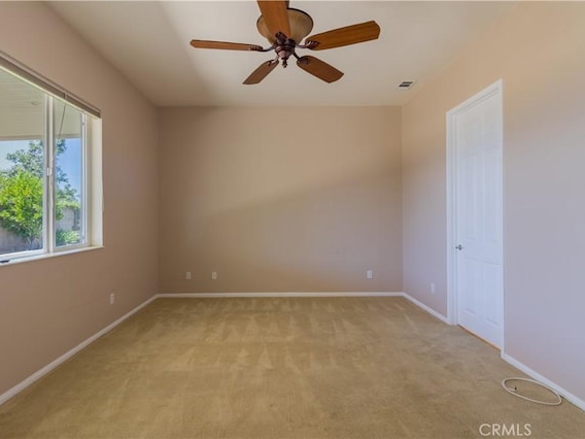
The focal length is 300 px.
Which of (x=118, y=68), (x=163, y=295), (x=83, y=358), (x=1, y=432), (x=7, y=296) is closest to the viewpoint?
(x=1, y=432)

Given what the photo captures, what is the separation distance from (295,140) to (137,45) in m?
2.39

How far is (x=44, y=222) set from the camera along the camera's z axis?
2.33 metres

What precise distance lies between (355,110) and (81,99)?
3.56 m

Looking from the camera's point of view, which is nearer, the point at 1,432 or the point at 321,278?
the point at 1,432

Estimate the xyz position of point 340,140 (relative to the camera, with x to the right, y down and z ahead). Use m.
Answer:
(0.72, -1.21, 4.62)

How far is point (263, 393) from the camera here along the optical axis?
6.63 feet

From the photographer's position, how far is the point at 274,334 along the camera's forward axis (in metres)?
3.05

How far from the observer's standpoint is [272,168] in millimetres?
4552

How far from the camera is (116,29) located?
8.31 feet

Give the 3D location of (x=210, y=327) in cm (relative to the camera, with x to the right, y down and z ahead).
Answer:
(-90, 118, 323)

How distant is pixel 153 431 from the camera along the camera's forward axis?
164 centimetres

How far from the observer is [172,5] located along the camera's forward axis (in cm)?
228

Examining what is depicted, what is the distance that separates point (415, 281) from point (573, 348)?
2.27 metres

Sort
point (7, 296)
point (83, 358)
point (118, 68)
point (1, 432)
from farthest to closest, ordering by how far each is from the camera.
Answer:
point (118, 68) → point (83, 358) → point (7, 296) → point (1, 432)

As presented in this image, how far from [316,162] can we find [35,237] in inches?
138

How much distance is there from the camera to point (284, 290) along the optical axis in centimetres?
455

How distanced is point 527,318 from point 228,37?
3.42 m

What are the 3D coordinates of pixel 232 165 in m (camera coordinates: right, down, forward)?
(-0.93, -0.83, 4.52)

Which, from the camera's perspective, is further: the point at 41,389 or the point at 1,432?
the point at 41,389

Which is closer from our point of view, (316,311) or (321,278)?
(316,311)

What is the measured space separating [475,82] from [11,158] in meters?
3.95

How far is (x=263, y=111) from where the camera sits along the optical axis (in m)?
4.54
